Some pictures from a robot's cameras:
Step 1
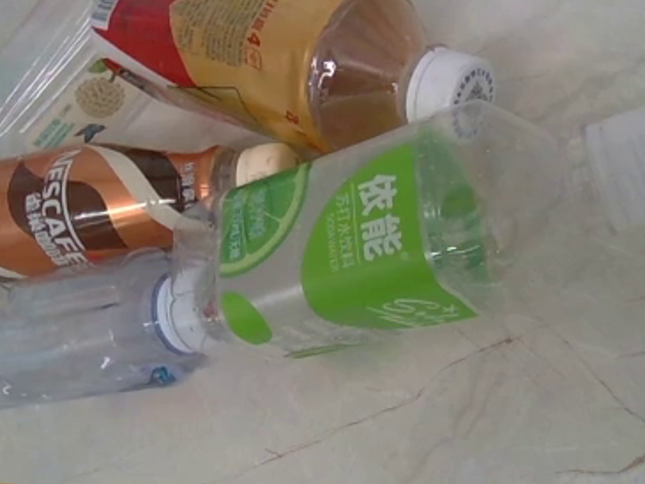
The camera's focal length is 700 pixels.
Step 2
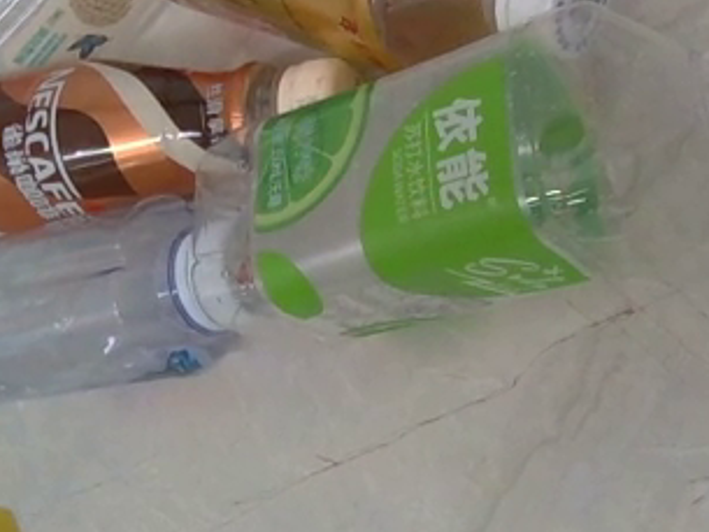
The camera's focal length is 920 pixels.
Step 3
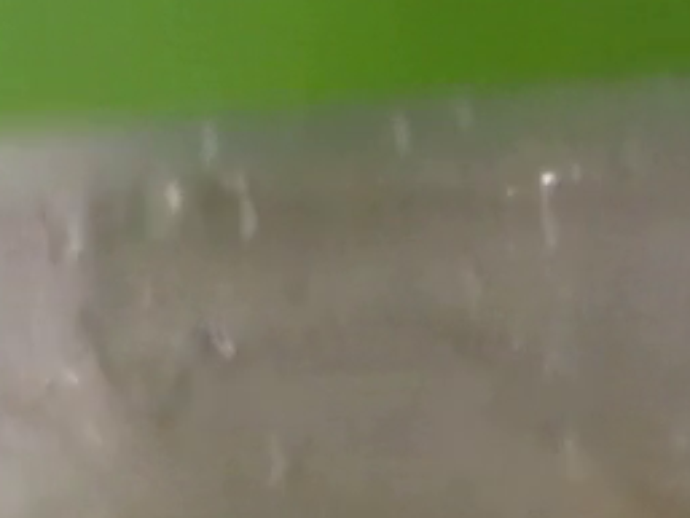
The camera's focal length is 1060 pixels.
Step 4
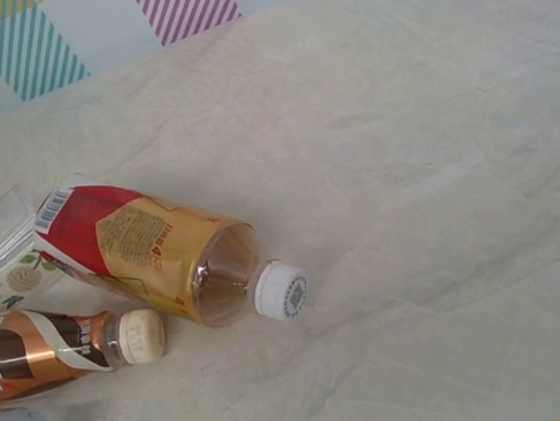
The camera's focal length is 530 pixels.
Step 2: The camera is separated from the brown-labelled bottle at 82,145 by 29 centimetres.
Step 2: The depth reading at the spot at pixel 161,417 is 31 centimetres.
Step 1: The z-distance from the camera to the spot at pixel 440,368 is 24 centimetres.
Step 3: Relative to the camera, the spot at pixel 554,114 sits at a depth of 9 centimetres.
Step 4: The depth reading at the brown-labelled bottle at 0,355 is 30 centimetres.
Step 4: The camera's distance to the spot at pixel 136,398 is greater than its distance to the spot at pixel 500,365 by 5 centimetres.
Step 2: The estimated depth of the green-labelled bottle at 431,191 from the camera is 20 centimetres.
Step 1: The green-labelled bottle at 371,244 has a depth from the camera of 20 centimetres.
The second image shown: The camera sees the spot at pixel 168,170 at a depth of 29 centimetres.
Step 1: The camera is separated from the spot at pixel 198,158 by 28 centimetres.
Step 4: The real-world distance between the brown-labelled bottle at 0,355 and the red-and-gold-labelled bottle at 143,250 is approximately 11 centimetres.
